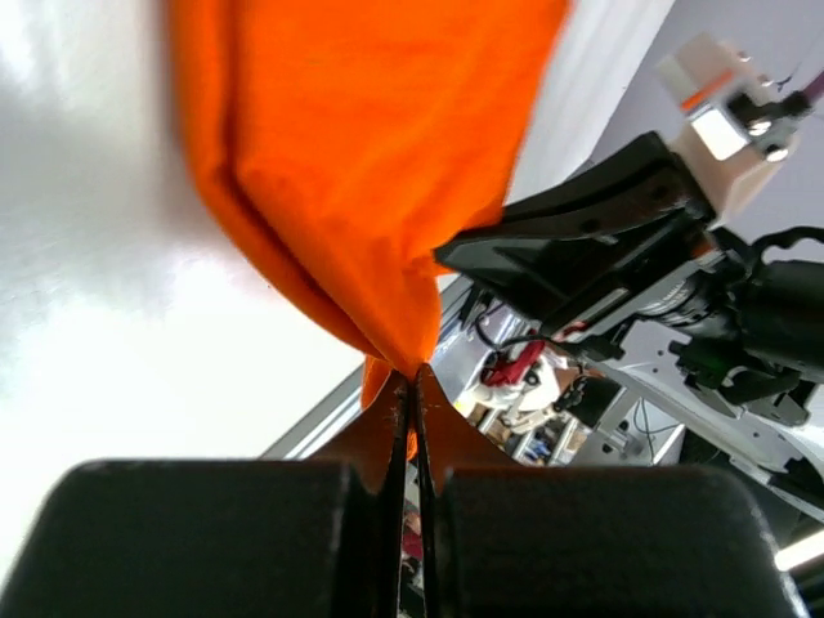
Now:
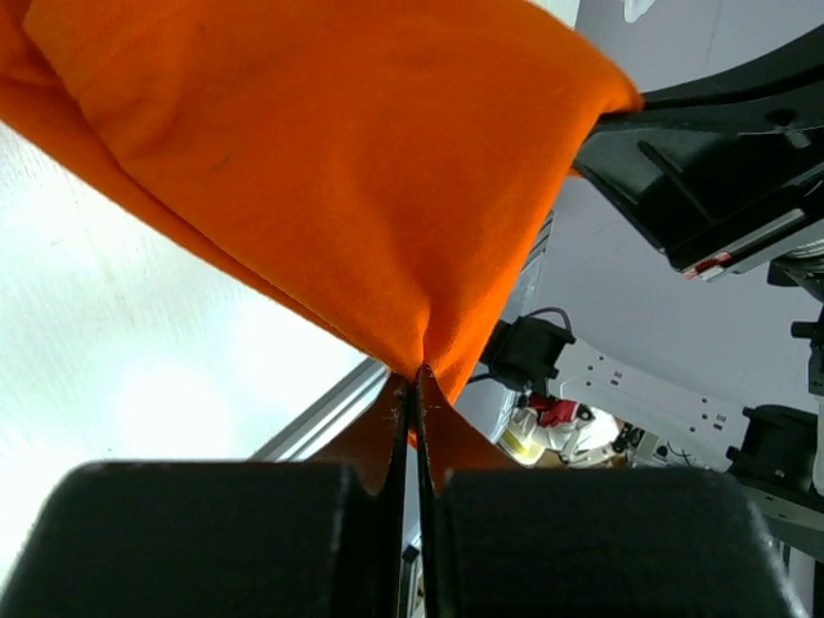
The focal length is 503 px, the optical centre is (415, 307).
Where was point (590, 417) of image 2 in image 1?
[536, 382]
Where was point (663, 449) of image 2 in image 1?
[625, 424]
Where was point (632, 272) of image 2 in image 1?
hidden
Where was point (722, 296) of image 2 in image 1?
hidden
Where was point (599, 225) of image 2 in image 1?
hidden
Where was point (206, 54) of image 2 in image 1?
out of view
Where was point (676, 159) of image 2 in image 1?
moved
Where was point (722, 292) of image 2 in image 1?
hidden
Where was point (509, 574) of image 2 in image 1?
on the gripper
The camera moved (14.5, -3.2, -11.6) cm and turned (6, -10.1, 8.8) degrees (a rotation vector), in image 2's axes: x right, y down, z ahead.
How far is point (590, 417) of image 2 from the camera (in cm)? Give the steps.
Same point in image 1: (536, 382)
Lens distortion: small
Without the rotation = (536, 382) rotated by (-6, 10.1, -8.8) degrees = (654, 415)
Parallax in x = 654 - 590 = 64 px
Pixels from centre = 654 - 415 = 239 px
Depth = (focal length * move right - pixels from centre * move ahead) / parallax = (503 * 14.5 - 239 * (-11.6)) / 64 = (7293.5 - (-2772.4)) / 64 = 10065.9 / 64 = 157.3 cm
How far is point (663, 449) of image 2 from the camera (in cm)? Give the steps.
Same point in image 1: (625, 424)
Lens distortion: small
Without the rotation = (625, 424) rotated by (-6, 10.1, -8.8) degrees = (769, 450)
Parallax in x = 769 - 663 = 106 px
Pixels from centre = 769 - 415 = 354 px
Depth = (focal length * move right - pixels from centre * move ahead) / parallax = (503 * 14.5 - 354 * (-11.6)) / 106 = (7293.5 - (-4106.4)) / 106 = 11399.9 / 106 = 107.5 cm
